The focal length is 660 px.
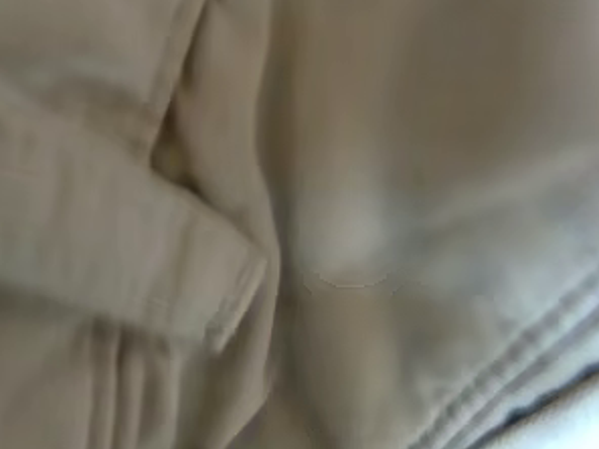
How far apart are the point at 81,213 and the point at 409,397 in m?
0.057

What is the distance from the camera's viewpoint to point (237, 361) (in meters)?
0.101

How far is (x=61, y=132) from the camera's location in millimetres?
90

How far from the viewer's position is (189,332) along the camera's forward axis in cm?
9.8

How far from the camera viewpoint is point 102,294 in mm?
95

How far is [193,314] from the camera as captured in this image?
3.83 inches

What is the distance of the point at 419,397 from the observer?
104 mm

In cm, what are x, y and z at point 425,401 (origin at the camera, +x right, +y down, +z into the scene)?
(1.9, 2.7, 10.4)

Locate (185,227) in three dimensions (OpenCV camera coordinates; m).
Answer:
(-0.017, 0.000, 0.094)

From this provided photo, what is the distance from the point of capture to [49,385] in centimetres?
9.5

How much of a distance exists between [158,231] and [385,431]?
1.83 inches

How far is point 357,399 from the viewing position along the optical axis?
0.337 ft

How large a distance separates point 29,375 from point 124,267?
0.023m

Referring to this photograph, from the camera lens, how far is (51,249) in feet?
0.302

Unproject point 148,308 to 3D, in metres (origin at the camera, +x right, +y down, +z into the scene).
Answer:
(-0.023, 0.013, 0.096)
